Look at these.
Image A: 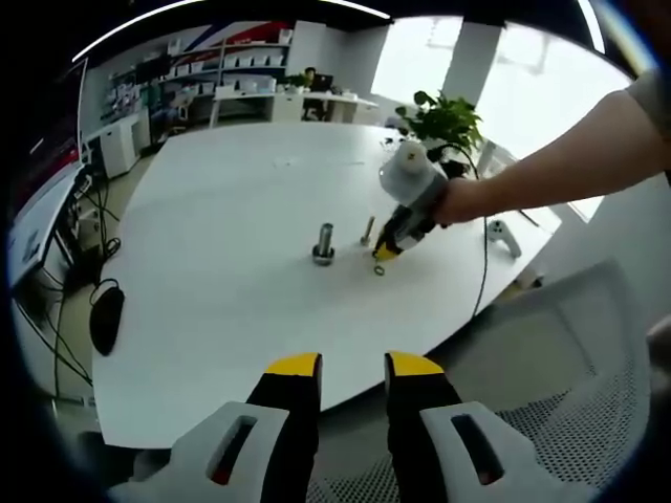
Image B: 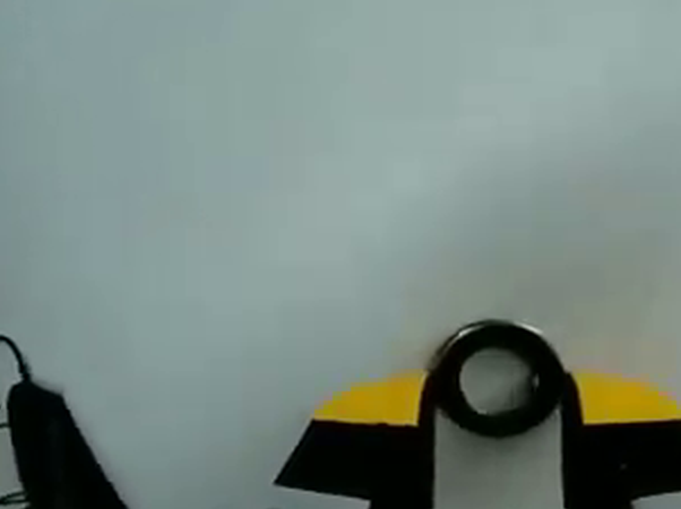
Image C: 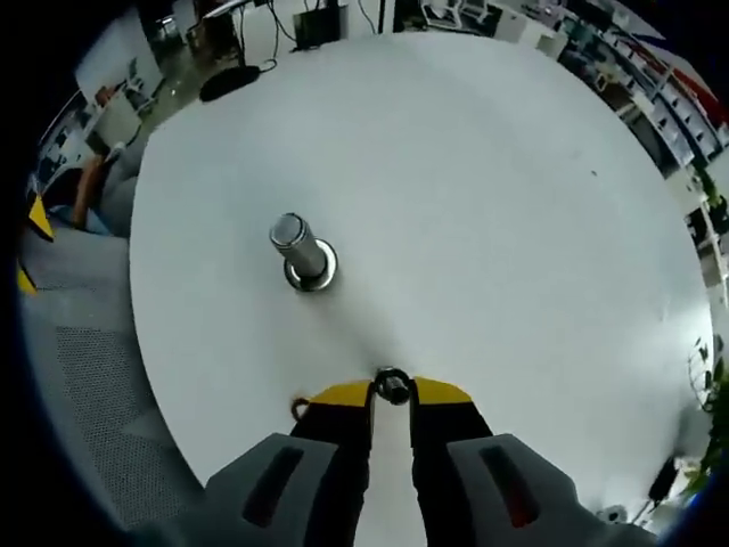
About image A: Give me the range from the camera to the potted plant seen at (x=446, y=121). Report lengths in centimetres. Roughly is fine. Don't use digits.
seventy-eight centimetres
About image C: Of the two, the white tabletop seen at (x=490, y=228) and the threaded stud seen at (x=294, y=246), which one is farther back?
the white tabletop
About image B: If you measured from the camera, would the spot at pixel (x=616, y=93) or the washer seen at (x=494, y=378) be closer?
the spot at pixel (x=616, y=93)
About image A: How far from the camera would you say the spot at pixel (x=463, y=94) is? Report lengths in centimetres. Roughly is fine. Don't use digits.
one hundred ninety-four centimetres
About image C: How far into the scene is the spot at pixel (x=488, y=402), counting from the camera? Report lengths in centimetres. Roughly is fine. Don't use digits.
fourteen centimetres
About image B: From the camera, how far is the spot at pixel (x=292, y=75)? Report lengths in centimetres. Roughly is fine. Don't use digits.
fifteen centimetres
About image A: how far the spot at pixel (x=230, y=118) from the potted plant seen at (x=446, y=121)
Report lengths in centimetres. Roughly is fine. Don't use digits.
four hundred sixty-three centimetres
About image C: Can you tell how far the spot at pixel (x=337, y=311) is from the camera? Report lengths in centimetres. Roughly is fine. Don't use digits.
sixteen centimetres
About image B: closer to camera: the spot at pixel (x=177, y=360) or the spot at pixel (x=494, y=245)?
the spot at pixel (x=494, y=245)
